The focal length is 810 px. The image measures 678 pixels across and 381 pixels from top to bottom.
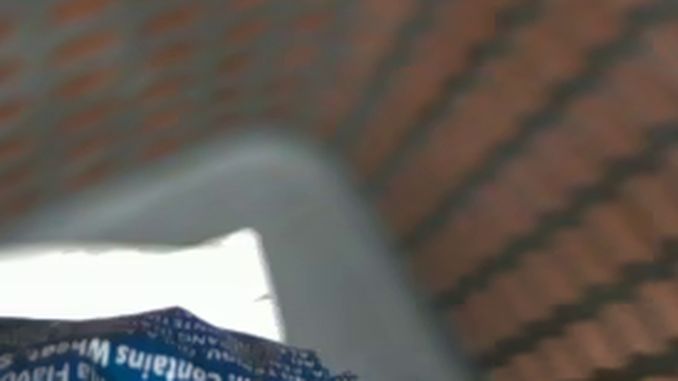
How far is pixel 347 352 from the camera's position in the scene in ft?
1.294

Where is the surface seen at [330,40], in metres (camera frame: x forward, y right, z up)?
(0.367, -0.004, 0.068)

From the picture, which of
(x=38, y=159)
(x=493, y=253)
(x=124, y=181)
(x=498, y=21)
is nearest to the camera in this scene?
(x=498, y=21)

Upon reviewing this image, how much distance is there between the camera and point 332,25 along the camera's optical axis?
35.9 centimetres

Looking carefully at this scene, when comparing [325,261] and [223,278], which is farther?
[325,261]

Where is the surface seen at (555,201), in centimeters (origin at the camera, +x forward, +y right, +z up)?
(32.2, 8.7, -0.5)

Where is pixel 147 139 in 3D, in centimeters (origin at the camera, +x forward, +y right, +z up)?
(37.3, -8.9, 2.3)

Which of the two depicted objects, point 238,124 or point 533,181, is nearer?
point 533,181

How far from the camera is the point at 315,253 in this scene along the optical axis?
41.1 centimetres

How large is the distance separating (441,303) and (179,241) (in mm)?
135

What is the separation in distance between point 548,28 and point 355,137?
140 millimetres

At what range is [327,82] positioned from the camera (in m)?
0.391

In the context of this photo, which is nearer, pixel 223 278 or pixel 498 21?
pixel 498 21

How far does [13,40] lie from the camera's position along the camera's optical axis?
0.268 m

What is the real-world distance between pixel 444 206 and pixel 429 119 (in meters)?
0.043

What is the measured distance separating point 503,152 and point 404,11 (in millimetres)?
73

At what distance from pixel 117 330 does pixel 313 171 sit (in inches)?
13.83

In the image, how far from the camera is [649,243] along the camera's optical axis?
0.958 feet

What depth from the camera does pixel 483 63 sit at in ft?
1.063

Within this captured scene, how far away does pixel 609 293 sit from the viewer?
0.317 meters

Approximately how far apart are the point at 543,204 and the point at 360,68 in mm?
108

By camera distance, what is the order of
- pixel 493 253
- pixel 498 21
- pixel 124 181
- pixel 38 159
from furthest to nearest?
pixel 124 181 → pixel 493 253 → pixel 38 159 → pixel 498 21

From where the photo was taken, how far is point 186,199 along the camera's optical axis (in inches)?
15.86
